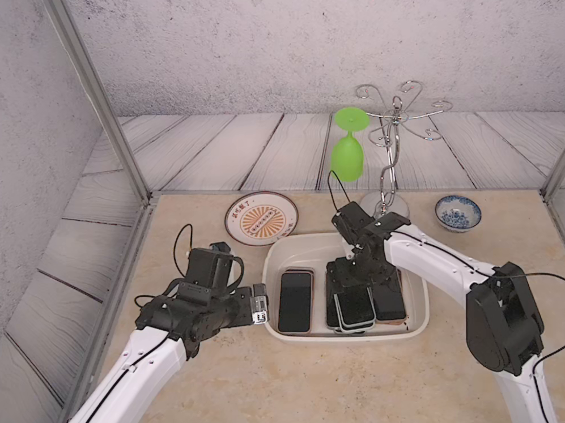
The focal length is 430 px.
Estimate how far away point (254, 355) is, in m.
0.924
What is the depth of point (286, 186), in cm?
126.4
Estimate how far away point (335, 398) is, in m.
0.866
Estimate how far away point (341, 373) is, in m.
0.897
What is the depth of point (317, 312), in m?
0.990
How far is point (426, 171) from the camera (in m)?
1.225
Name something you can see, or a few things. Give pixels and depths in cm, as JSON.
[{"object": "metal glass rack stand", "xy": [382, 200], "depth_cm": 116.0}, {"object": "orange patterned round plate", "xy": [259, 218], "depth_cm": 117.6}, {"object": "blue white porcelain bowl", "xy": [457, 213], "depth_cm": 116.8}, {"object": "green plastic wine glass", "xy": [346, 165], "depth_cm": 99.7}]
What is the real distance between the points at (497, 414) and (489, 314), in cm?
41.1
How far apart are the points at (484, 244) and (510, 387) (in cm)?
57.9
